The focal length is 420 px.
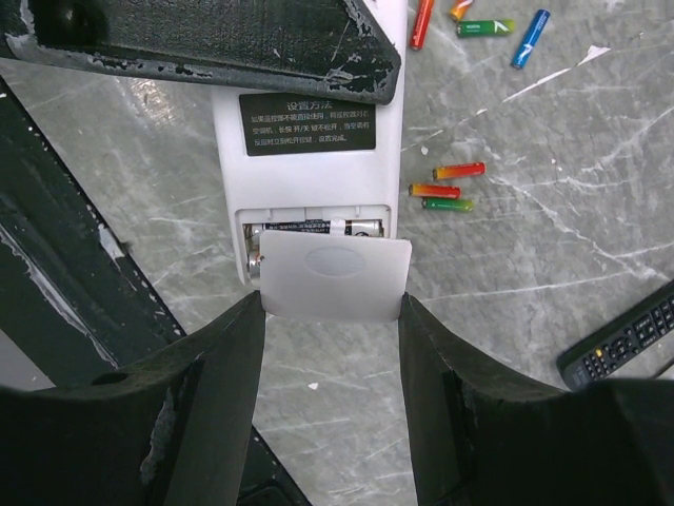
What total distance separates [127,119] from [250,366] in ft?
0.850

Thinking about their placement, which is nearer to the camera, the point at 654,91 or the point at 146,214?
the point at 146,214

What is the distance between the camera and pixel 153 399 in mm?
61

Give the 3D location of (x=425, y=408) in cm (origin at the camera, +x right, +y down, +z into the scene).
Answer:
(1.7, 3.3, 8.7)

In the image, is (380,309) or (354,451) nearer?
(380,309)

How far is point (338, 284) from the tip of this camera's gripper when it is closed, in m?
0.010

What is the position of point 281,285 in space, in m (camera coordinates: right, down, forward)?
(-0.021, 0.012, 0.142)

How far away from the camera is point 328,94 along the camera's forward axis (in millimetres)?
105

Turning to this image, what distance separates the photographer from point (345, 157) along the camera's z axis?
12.1 centimetres

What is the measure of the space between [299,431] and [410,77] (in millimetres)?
350

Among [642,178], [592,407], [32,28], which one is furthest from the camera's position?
[642,178]

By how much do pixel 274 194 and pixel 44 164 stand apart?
0.883 feet

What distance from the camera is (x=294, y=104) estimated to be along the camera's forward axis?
11.3 cm

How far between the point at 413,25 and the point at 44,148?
0.938 ft

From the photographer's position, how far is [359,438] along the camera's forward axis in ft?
1.445

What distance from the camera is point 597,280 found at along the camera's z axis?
42.1 centimetres

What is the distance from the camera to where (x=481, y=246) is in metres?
0.385

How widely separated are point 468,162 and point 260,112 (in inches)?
10.88

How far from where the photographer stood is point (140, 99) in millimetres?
298

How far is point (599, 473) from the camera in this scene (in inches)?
1.31

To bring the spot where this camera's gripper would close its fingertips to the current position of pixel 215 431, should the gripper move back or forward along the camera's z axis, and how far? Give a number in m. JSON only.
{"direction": "back", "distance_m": 0.060}

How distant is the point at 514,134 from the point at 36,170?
37.8 cm

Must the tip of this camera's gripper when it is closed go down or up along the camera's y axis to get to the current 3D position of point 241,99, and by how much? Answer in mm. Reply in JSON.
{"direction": "up", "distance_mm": 59}

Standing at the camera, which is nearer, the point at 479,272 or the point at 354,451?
the point at 479,272

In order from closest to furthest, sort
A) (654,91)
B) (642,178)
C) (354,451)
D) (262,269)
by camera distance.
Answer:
(262,269)
(654,91)
(642,178)
(354,451)

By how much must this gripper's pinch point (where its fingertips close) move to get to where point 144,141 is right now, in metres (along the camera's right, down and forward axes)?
(-0.144, -0.100, 0.160)

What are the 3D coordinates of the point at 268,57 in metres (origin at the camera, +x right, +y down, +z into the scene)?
(-0.018, -0.046, 0.099)
